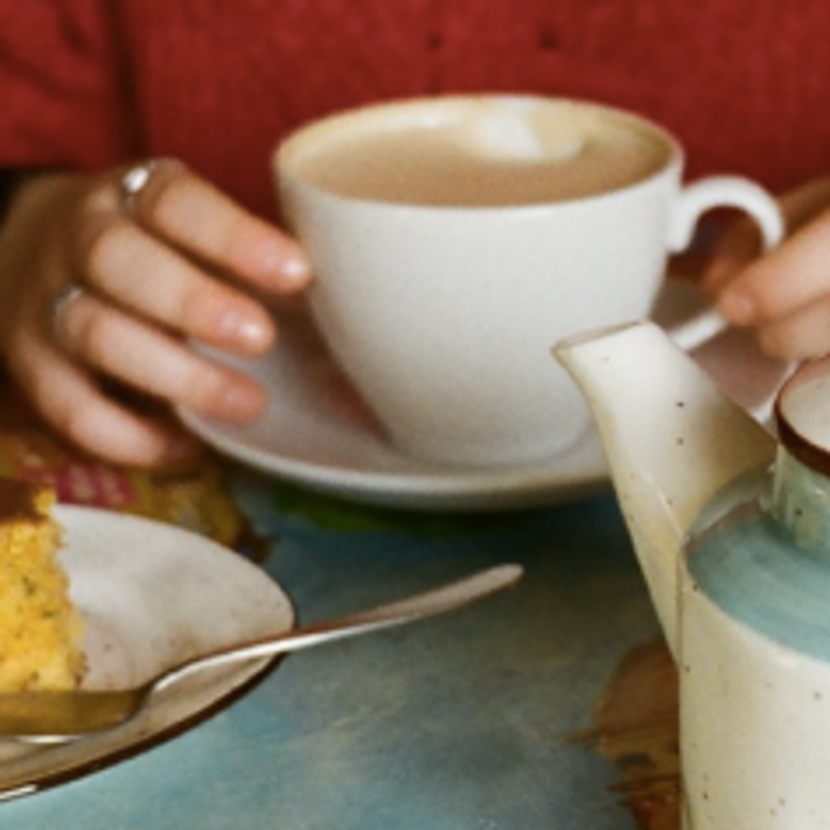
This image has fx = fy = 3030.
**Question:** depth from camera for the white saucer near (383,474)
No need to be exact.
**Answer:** 830mm.

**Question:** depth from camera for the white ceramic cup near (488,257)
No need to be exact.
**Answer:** 820mm.

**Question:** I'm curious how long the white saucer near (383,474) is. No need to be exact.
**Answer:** 171mm.

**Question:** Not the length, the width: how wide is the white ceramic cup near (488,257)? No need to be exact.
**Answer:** 104mm.

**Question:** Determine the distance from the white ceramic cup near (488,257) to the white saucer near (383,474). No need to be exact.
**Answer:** 66mm.

